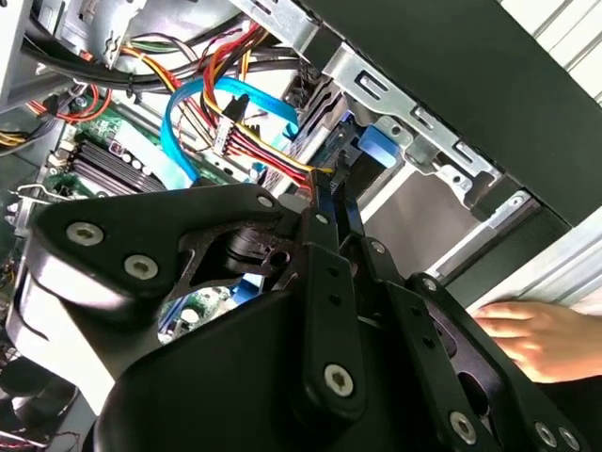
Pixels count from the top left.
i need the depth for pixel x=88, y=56 approximately 0.233 m
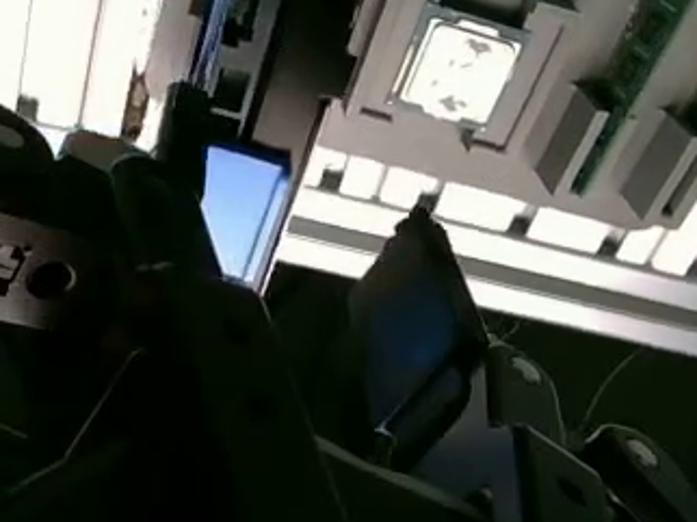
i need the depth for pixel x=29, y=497 approximately 0.069 m
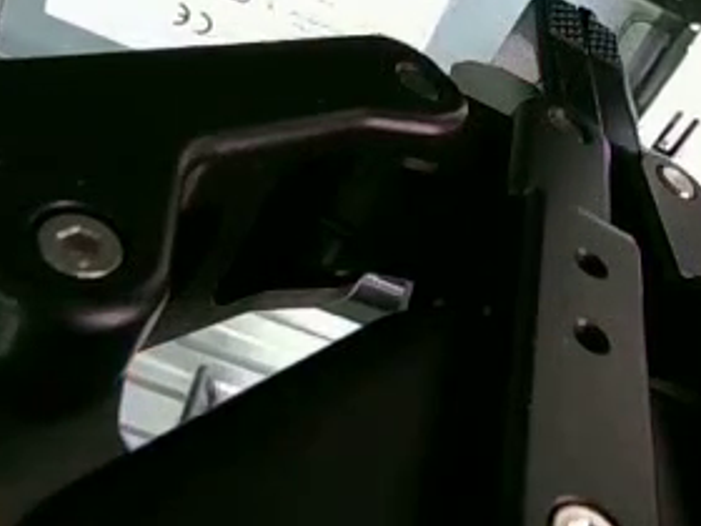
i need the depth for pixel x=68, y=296 approximately 0.072 m
